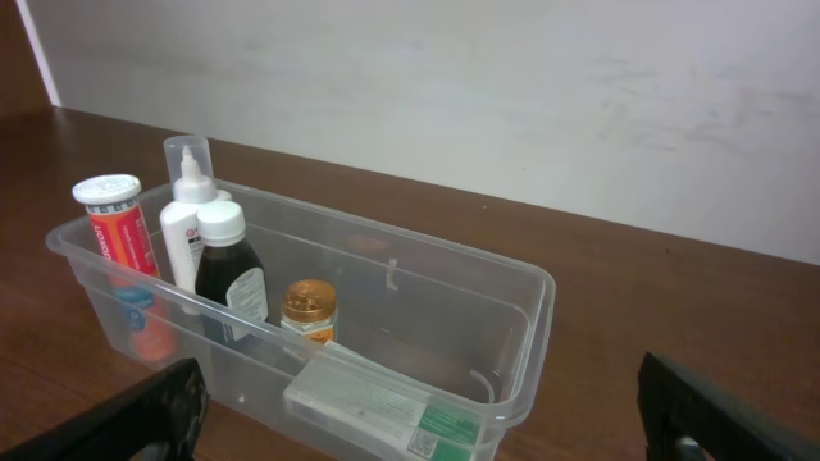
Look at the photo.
Query: Pushing it away from the image centre, which direction does the white cap seen at <221, 218> go: right or left?
Result: Left.
Query: Scanning the photo from top to bottom, which of the white cap seen at <221, 218> or the gold lid would you reach last?
Result: The gold lid.
